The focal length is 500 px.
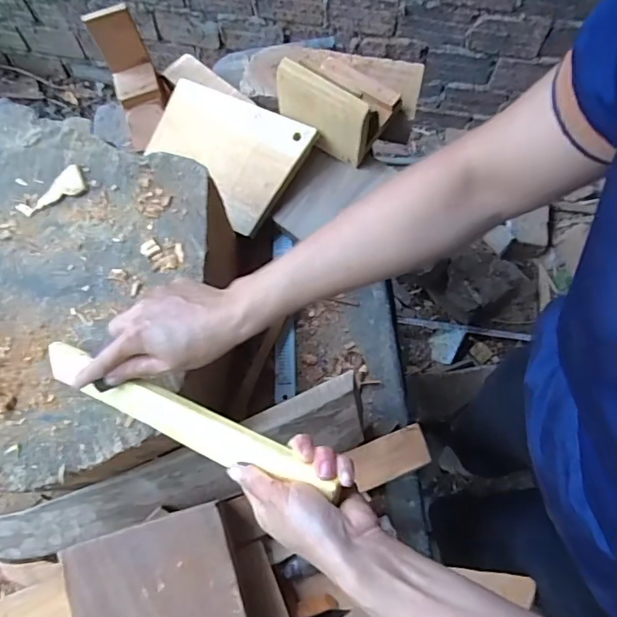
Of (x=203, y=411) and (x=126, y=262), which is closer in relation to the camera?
(x=203, y=411)

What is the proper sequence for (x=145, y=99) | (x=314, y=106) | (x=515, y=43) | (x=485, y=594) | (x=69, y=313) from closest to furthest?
(x=485, y=594), (x=69, y=313), (x=314, y=106), (x=145, y=99), (x=515, y=43)

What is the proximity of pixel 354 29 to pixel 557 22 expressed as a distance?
48.4 centimetres

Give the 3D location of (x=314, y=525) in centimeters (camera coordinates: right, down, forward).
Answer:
(0.4, 14.9, 34.7)

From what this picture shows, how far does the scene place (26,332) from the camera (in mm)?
536

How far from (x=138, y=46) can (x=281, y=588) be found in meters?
0.79

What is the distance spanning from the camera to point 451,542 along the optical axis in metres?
1.07

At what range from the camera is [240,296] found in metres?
0.41

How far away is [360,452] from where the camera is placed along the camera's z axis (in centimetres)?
61.7

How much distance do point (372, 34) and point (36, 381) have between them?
1201 millimetres

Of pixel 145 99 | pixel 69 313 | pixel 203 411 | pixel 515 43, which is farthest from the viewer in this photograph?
pixel 515 43

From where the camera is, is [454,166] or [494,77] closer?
[454,166]

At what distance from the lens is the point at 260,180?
2.434 ft

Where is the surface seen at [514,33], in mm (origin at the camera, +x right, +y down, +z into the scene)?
(503, -672, 1233)

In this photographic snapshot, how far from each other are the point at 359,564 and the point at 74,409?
1.073ft

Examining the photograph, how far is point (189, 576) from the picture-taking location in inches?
19.86

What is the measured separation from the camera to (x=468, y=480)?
123.4cm

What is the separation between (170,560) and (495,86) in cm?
140.6

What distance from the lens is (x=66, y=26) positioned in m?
1.45

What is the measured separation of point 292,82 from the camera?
675 mm

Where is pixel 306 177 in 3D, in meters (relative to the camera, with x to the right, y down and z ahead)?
(-0.004, -0.197, 0.760)

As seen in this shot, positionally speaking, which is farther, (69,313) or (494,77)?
(494,77)

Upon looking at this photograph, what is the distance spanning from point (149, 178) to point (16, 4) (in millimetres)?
1237
